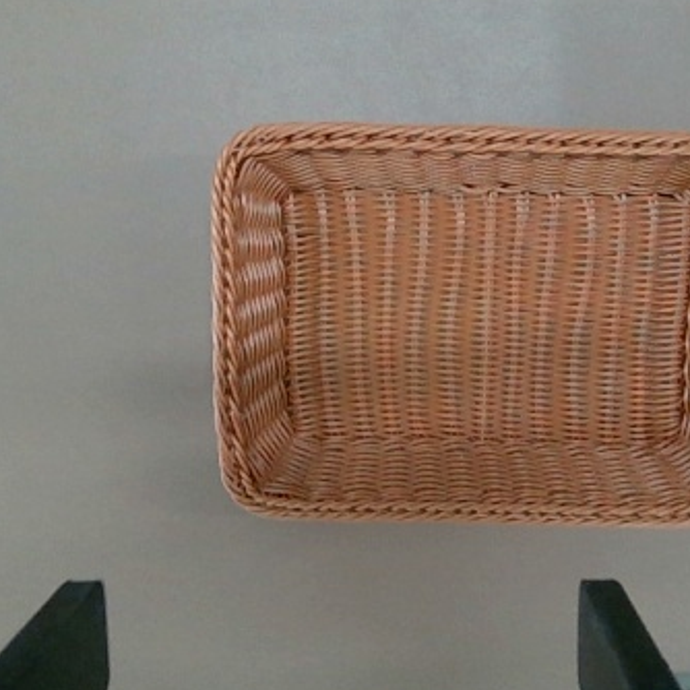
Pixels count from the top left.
**Question:** Is the brown basket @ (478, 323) less than 20 centimetres from the gripper's fingertips?
1) No
2) Yes
**Answer:** 1

